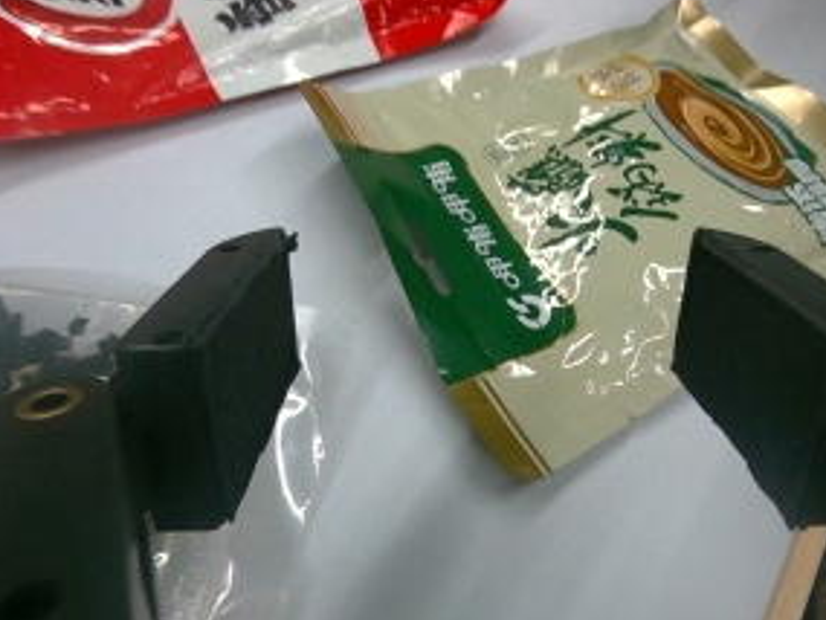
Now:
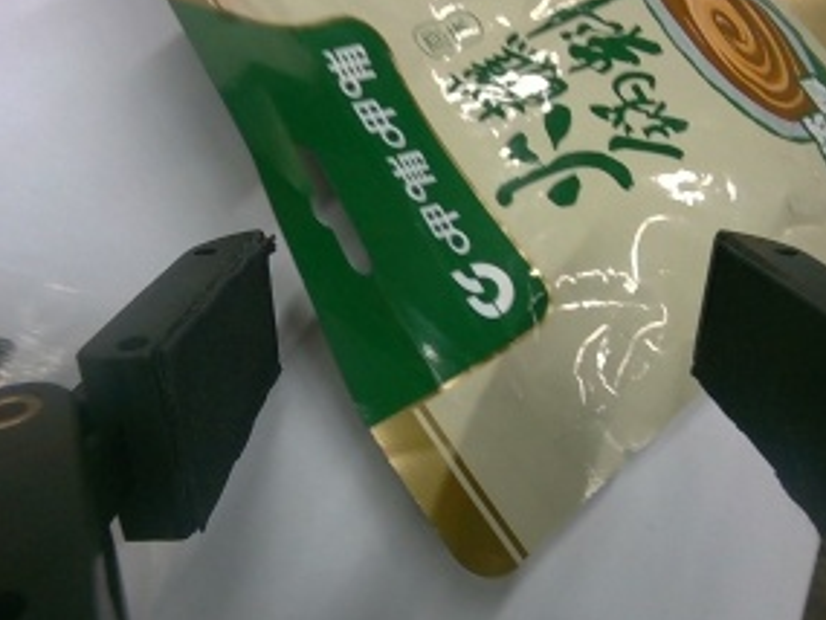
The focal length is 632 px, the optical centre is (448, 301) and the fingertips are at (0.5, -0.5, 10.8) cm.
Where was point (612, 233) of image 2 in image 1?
[623, 272]
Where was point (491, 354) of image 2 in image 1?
[532, 351]
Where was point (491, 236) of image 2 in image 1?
[534, 276]
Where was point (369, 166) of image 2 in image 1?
[451, 234]
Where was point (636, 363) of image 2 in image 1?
[642, 361]
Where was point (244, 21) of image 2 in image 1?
[374, 151]
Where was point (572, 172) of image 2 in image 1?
[593, 233]
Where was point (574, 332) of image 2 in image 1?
[596, 339]
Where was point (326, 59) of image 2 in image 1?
[424, 170]
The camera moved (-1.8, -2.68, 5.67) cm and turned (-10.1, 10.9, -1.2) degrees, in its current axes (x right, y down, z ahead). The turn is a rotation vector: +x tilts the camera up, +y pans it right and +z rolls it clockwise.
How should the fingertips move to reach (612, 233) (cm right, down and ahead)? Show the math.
Same point in image 1: (623, 272)
Lens distortion: small
Corrected for the turn = (623, 272) rotated by (10.1, -10.9, 1.2) degrees = (503, 163)
Shift in x = 503 − 612 = -109 px
Pixels from centre = 503 − 448 = 55 px
Depth = (focal length × move right − pixels from centre × move ahead) / shift = (632 × (-1.8) − 55 × 5.67) / (-109) = (-1137.6 − 311.85) / (-109) = -1449.45 / (-109) = 13.3 cm
Right of the camera = (x − centre x) × depth / focal length = (612 − 448) × 13.3 / 632 = 3.5 cm
Down from the camera = (y − centre y) × depth / focal length = (233 − 301) × 13.3 / 632 = -1.4 cm
Offset = (right, down, depth) − fingertips = (3.5, -1.4, 13.3) − (0.5, -0.5, 10.8) = (3.0, -0.9, 2.5) cm
Would closing now pinch that exact spot? no
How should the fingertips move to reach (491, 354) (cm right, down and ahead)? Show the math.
Same point in image 1: (532, 351)
Lens distortion: small
Corrected for the turn = (532, 351) rotated by (10.1, -10.9, 1.2) degrees = (411, 239)
Shift in y = 239 − 354 = -115 px
Pixels from centre = 239 − 301 = -62 px
Depth = (focal length × move down − pixels from centre × move ahead) / shift = (632 × (-2.68) − (-62) × 5.67) / (-115) = (-1693.76 − (-351.54)) / (-115) = -1342.22 / (-115) = 11.7 cm
Right of the camera = (x − centre x) × depth / focal length = (491 − 448) × 11.7 / 632 = 0.8 cm
Down from the camera = (y − centre y) × depth / focal length = (354 − 301) × 11.7 / 632 = 1.0 cm
Offset = (right, down, depth) − fingertips = (0.8, 1.0, 11.7) − (0.5, -0.5, 10.8) = (0.3, 1.5, 0.9) cm
Would closing now pinch that exact spot? maybe
